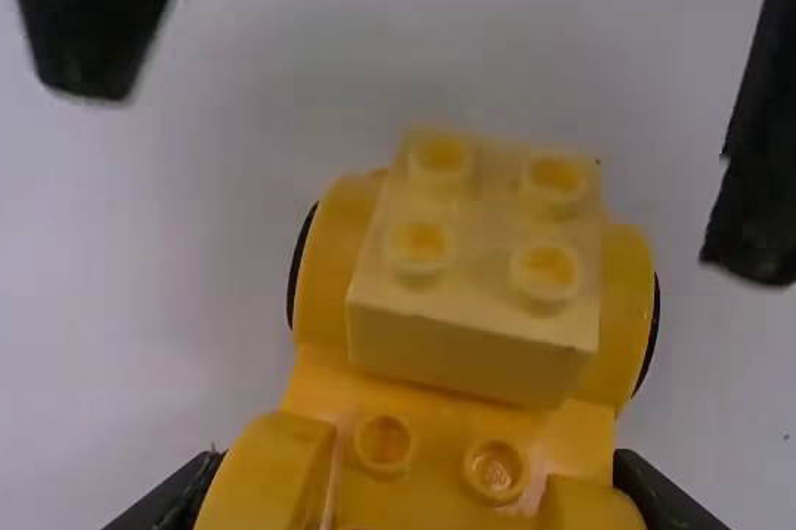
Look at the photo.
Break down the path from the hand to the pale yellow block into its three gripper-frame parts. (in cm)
0.9 centimeters to the right, 4.1 centimeters up, 0.3 centimeters back

